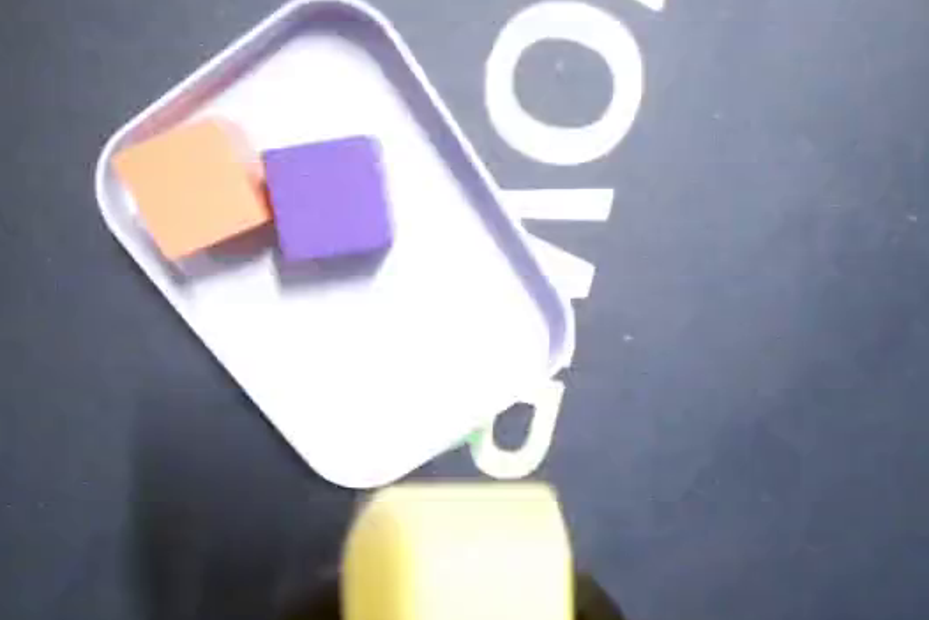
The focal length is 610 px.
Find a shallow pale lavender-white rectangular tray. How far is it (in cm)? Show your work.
Position in the image: (445, 242)
Edge pixels: (205, 66), (473, 428)
Size in pixels = sqrt((473 - 205)^2 + (428 - 66)^2) = 450 px
Actual size: about 11.5 cm
Distance from the camera = focal length * actual size / size in pixels = 610 * 11.5 / 450 = 15.6 cm
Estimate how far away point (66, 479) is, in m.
0.179
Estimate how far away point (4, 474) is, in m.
0.177
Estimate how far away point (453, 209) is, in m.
0.167
